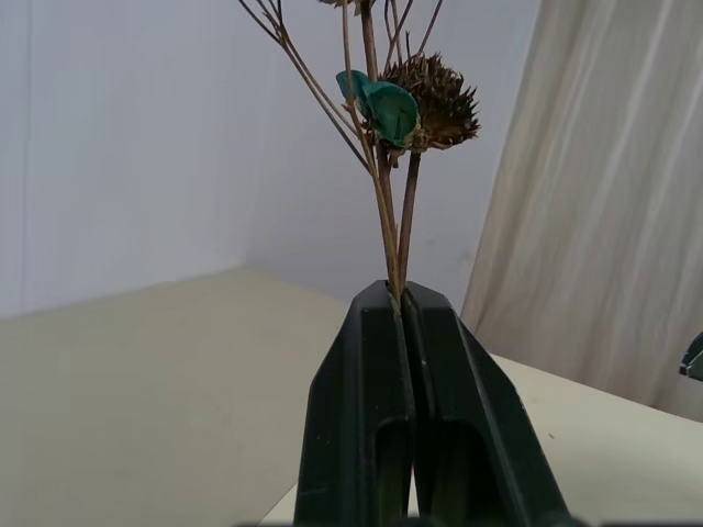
Please determine whether the point at (x=542, y=81) is closer to the camera than the point at (x=38, y=81). nope
Please determine whether the point at (x=462, y=359) is closer to the camera than the point at (x=422, y=63). yep
Please determine whether the point at (x=9, y=273) is closer to the camera than the point at (x=570, y=121). yep
